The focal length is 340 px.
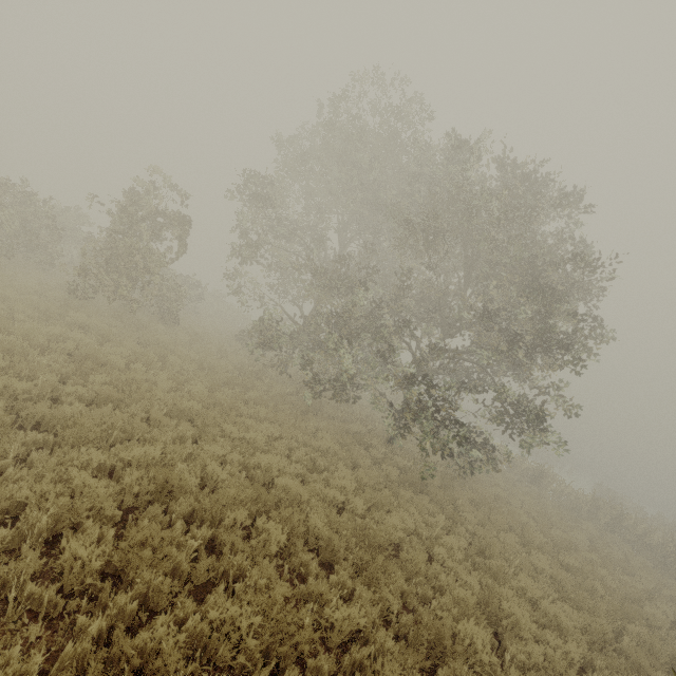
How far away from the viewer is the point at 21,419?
5.90 metres

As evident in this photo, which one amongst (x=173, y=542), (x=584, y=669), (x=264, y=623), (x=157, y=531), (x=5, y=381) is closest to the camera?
(x=264, y=623)

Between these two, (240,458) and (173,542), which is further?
(240,458)

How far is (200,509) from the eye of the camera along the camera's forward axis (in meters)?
5.61

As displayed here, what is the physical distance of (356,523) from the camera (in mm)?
7598

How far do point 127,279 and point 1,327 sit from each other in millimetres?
6113

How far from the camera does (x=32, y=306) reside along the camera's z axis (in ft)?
34.9

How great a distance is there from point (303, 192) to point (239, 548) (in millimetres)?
20069

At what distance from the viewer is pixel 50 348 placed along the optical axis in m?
9.40

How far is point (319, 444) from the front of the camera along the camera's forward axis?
1062cm

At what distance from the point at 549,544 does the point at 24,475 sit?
47.5 ft

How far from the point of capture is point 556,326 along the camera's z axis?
32.6ft

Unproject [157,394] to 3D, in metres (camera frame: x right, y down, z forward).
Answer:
(-4.62, 1.45, 8.68)

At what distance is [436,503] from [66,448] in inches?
406

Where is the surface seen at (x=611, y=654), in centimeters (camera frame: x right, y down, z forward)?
(578, 670, 716)

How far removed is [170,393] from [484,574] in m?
9.21

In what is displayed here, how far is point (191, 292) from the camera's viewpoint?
2438cm

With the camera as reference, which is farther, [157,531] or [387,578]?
[387,578]

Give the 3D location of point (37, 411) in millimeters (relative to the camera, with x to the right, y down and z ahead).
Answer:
(-5418, 1323, 6094)

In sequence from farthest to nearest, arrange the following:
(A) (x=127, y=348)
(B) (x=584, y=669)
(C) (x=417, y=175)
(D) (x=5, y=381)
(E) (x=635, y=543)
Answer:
(E) (x=635, y=543), (C) (x=417, y=175), (A) (x=127, y=348), (B) (x=584, y=669), (D) (x=5, y=381)

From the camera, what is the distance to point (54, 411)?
253 inches

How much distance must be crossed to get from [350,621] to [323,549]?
1696 mm

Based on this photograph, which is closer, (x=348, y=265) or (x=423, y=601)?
(x=423, y=601)
